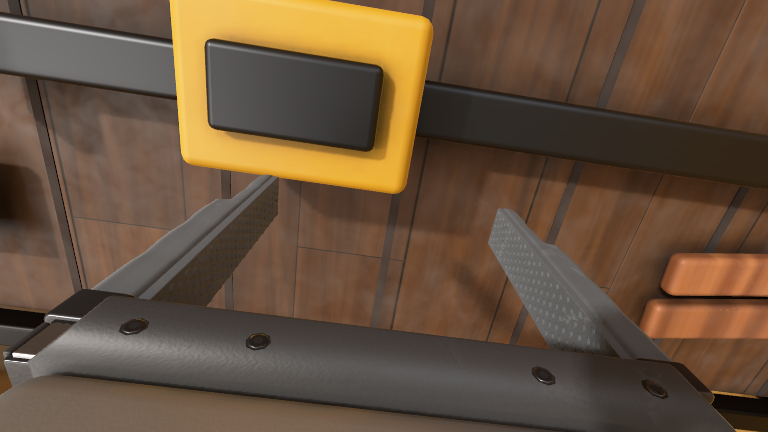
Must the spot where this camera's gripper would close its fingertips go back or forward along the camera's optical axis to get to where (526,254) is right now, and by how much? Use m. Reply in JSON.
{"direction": "back", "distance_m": 0.047}

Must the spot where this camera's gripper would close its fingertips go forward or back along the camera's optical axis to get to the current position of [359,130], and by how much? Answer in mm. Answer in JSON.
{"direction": "forward", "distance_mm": 37}

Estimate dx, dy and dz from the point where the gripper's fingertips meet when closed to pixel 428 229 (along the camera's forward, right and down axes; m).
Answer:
(0.198, 0.050, 0.019)

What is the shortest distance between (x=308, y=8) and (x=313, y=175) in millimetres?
114

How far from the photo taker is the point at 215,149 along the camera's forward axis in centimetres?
26.6

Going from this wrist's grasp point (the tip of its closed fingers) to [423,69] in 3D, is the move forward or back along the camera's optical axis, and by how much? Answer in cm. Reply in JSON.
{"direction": "forward", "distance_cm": 3.8}

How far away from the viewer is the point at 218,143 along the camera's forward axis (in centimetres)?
26.4

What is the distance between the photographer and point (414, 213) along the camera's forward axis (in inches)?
15.69

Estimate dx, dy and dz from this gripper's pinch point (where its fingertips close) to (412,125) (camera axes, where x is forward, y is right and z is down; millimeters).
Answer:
(52, 19, -65)

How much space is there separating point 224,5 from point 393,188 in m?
0.169

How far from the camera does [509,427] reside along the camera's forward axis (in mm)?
60

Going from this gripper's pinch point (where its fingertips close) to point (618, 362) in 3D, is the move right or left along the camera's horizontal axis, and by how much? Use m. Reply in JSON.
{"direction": "right", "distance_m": 0.051}

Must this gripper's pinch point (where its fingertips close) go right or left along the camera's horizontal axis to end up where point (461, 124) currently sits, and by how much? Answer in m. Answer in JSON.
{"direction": "right", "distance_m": 0.068}

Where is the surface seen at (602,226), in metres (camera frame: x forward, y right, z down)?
(0.403, 0.253, 0.012)

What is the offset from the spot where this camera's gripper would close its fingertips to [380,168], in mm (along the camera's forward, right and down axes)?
(62, -5, -34)

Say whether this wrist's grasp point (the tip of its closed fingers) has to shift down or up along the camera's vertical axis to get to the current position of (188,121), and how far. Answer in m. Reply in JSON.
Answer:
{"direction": "up", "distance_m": 0.067}

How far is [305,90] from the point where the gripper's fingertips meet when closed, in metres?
0.102

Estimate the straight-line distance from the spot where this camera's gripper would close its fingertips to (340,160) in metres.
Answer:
0.080

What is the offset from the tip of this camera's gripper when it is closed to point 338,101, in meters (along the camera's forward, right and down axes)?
(0.030, -0.033, -0.075)

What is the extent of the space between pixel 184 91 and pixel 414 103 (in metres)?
0.165
